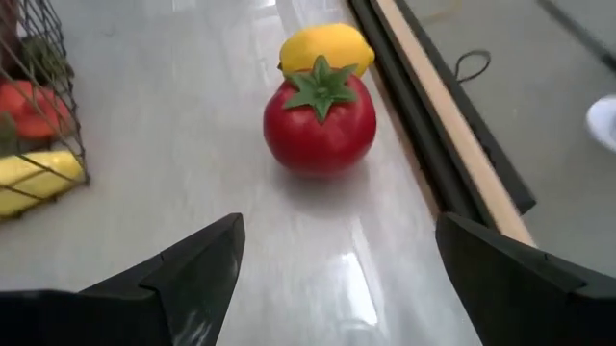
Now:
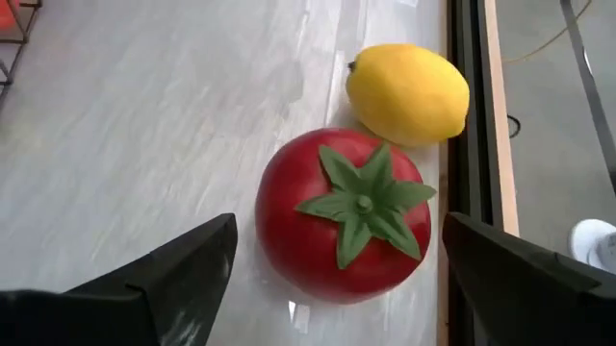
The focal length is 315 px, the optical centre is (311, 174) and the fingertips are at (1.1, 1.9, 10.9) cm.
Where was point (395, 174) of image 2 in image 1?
[331, 67]
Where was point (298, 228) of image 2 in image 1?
[288, 118]
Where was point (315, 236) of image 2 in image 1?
[299, 117]
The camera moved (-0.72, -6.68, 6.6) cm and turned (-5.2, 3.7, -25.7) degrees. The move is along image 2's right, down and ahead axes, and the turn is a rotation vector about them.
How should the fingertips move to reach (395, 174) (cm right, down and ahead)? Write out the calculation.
Same point in image 1: (331, 67)
Lens distortion: small
Corrected for the turn = (331, 67) rotated by (5.2, -3.7, 25.7) degrees = (364, 51)
Disparity in y = 51 − 174 = -123 px
Pixels from centre = 51 − 174 = -123 px
Depth = (focal length × move down − pixels from centre × move ahead) / disparity = (315 × (-6.68) − (-123) × 6.6) / (-123) = (-2104.2 − (-811.8)) / (-123) = -1292.4 / (-123) = 10.5 cm
Right of the camera = (x − centre x) × depth / focal length = (395 − 311) × 10.5 / 315 = 2.8 cm
Down from the camera = (y − centre y) × depth / focal length = (174 − 174) × 10.5 / 315 = 0.0 cm
From the fingertips = (right, down, depth) − fingertips = (2.8, 0.0, 10.5) − (1.1, 1.9, 10.9) = (1.7, -1.9, -0.4) cm
If I closed now, would that point be between the fingertips? no
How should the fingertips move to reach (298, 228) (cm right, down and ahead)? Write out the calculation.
Same point in image 1: (288, 118)
Lens distortion: small
Corrected for the turn = (288, 118) rotated by (5.2, -3.7, 25.7) degrees = (301, 79)
Disparity in y = 79 − 228 = -149 px
Pixels from centre = 79 − 174 = -95 px
Depth = (focal length × move down − pixels from centre × move ahead) / disparity = (315 × (-6.68) − (-95) × 6.6) / (-149) = (-2104.2 − (-627)) / (-149) = -1477.2 / (-149) = 9.9 cm
Right of the camera = (x − centre x) × depth / focal length = (298 − 311) × 9.9 / 315 = -0.4 cm
Down from the camera = (y − centre y) × depth / focal length = (228 − 174) × 9.9 / 315 = 1.7 cm
From the fingertips = (right, down, depth) − fingertips = (-0.4, 1.7, 9.9) − (1.1, 1.9, 10.9) = (-1.5, -0.2, -1.0) cm
If I closed now, would that point be between the fingertips? yes
